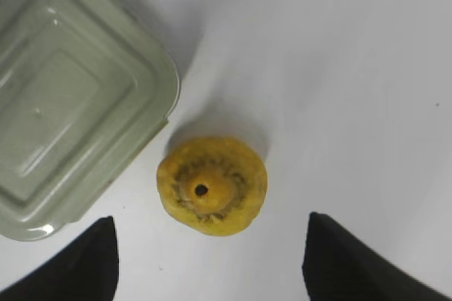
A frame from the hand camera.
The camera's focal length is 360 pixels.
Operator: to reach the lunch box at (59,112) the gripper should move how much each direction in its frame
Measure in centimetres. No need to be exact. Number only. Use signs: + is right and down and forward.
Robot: -8, -2, 10
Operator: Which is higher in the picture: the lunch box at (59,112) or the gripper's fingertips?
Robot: the lunch box at (59,112)
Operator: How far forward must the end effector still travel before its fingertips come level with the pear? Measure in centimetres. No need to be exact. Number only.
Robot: 7
